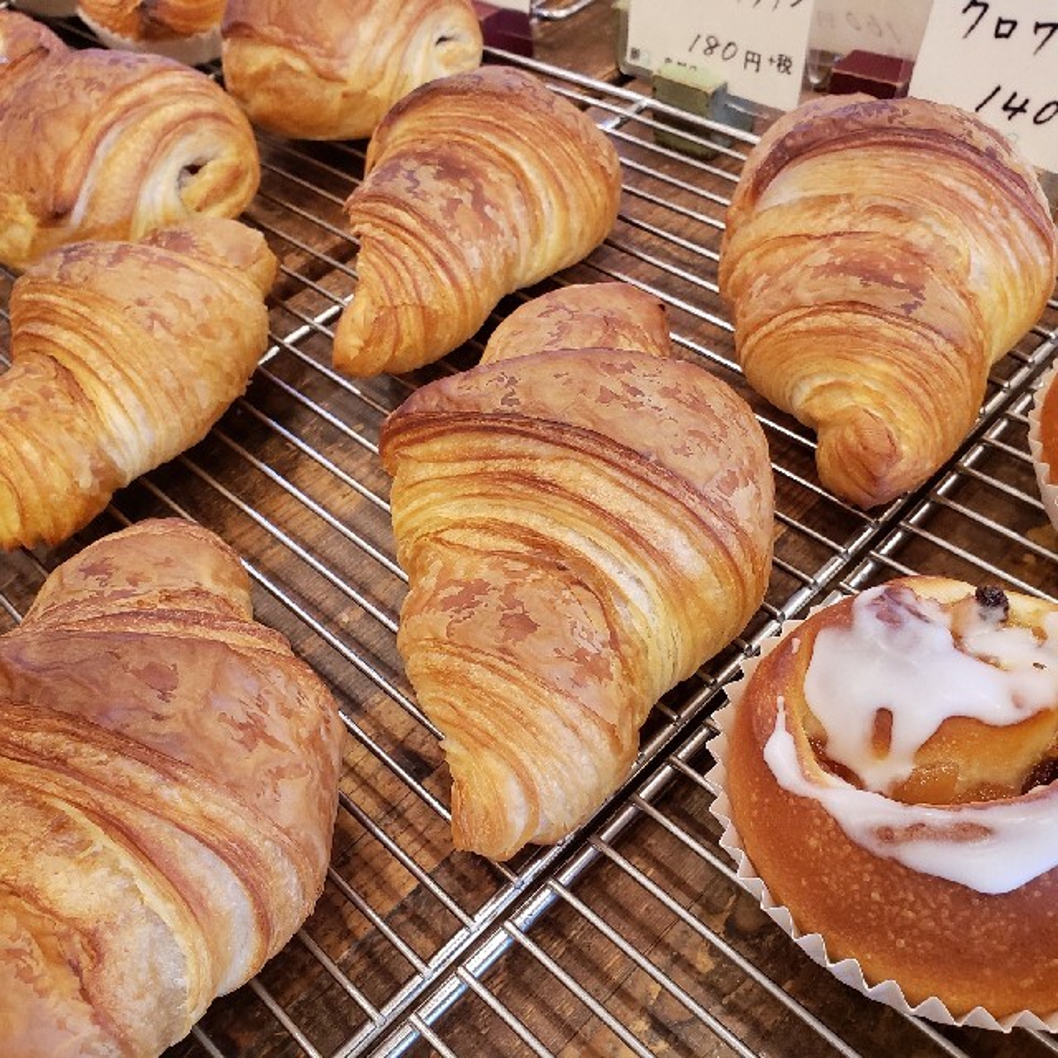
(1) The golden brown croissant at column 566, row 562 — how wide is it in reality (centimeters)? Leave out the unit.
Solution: 8.9
